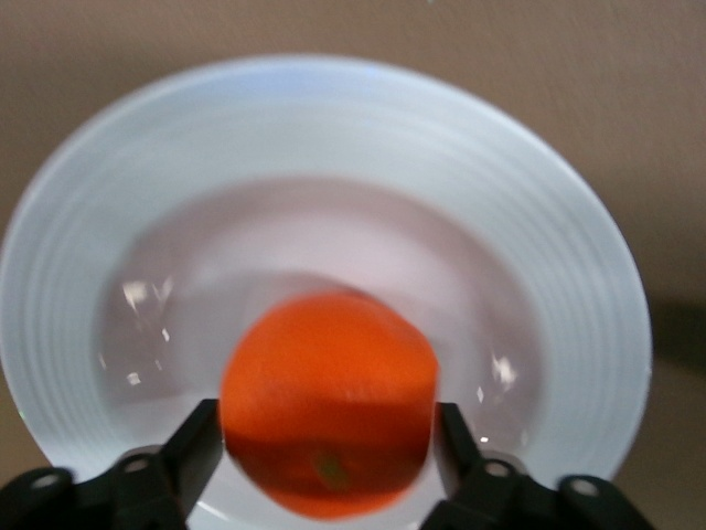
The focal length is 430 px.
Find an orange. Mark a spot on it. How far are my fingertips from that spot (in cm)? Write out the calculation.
Where the fingertips would meet: at (329, 431), depth: about 16.4 cm
Orange: at (329, 402), depth: about 13.2 cm
Ahead = object depth - fingertip depth = 13.2 - 16.4 = -3.2 cm
Right of the fingertips: about 0.2 cm
Down from the fingertips: about -2.1 cm
Total distance = sqrt(ahead^2 + right^2 + down^2) = sqrt((-3.2)^2 + 0.2^2 + (-2.1)^2) = 3.8 cm
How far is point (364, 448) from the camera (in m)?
0.135
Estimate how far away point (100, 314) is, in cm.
15.2
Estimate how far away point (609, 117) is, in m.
0.133
